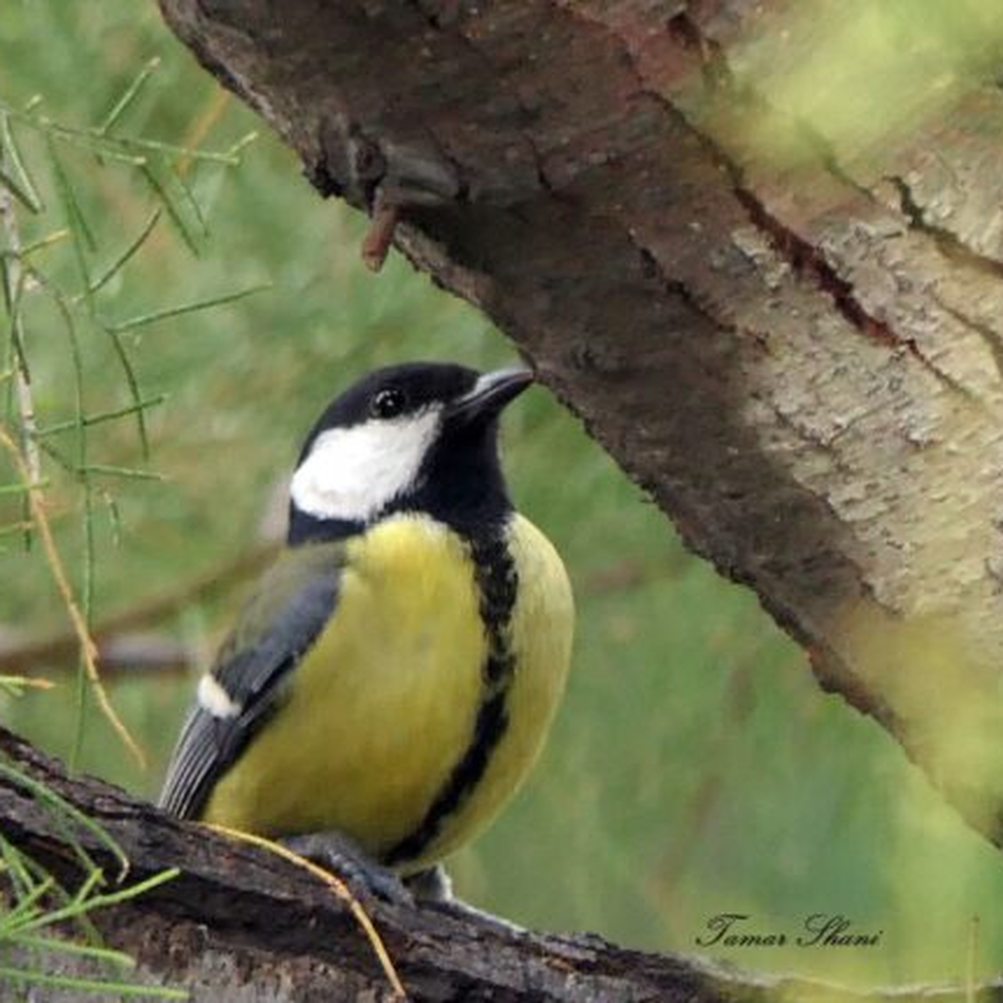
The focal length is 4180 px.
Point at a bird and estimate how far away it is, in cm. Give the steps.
Location: (385, 645)
Opposite edges: (324, 864), (464, 371)
Apparent size = √((464 − 324)² + (864 − 371)²) = 512 px
Actual size ≈ 7.4 cm
Distance from the camera = focal length × actual size ÷ apparent size = 4180 × 7.4 ÷ 512 = 60.4 cm
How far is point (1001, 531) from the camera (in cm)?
44.4
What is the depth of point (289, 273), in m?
0.637
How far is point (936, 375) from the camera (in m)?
0.439
